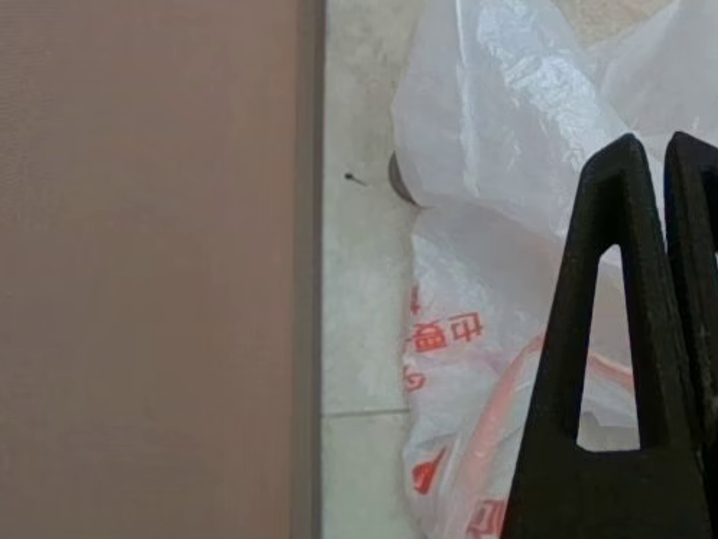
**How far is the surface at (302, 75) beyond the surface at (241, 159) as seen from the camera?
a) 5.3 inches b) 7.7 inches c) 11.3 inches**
a

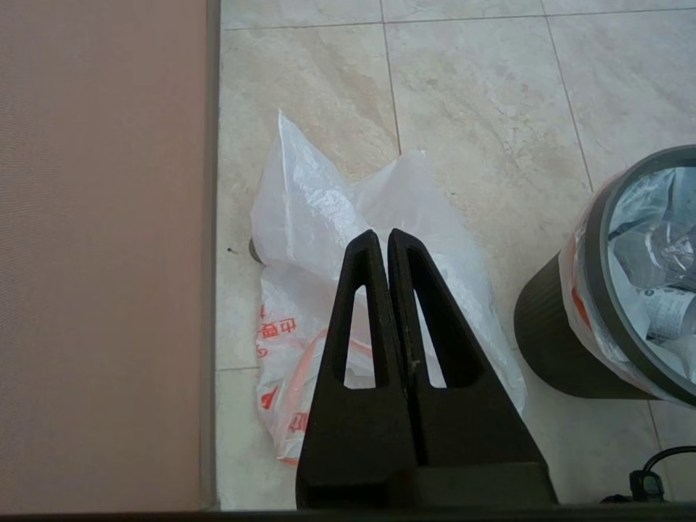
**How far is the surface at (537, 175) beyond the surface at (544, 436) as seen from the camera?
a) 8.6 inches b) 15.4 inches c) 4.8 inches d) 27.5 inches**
c

